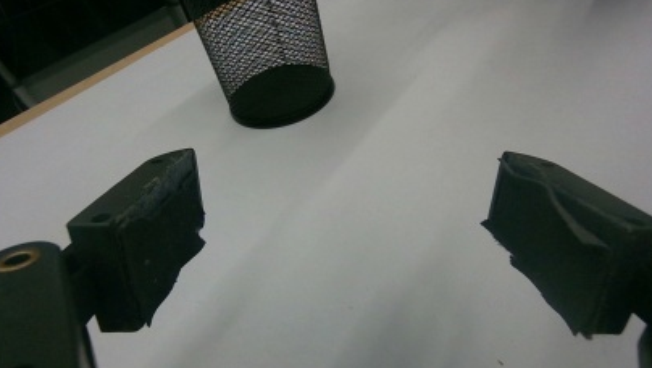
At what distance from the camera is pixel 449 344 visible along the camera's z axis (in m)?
0.126

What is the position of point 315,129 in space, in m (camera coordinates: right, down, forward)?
(-0.007, -0.037, 0.237)

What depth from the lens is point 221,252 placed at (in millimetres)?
176

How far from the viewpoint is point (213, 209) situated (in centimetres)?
20.0

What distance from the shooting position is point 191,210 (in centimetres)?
9.3

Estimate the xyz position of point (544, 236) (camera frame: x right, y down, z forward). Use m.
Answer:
(0.049, 0.012, 0.078)

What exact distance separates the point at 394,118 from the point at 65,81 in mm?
1720

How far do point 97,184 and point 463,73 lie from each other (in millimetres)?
271

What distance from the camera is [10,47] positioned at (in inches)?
50.94

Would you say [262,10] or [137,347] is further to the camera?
[262,10]

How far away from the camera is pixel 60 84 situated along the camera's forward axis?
144.0 cm

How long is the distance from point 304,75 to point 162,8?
5.953 ft

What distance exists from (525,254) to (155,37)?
1969mm

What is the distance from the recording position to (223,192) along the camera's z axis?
0.208 metres

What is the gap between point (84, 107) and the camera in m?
0.342

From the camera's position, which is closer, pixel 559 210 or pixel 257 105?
pixel 559 210

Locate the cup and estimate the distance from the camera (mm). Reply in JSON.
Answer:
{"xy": [267, 54], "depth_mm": 217}

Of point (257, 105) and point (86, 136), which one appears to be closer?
point (257, 105)
